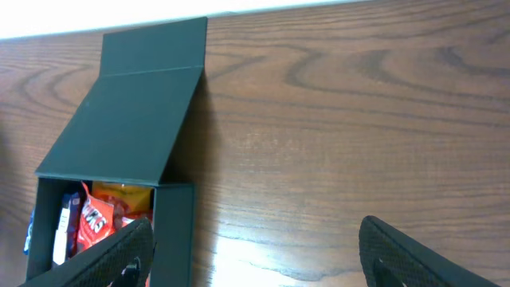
Q: does the gripper need to shift right to line up with the box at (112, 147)
A: No
Q: How far is the box in front of your fingers, counting only the gripper's forward direction?
A: 22.4 cm
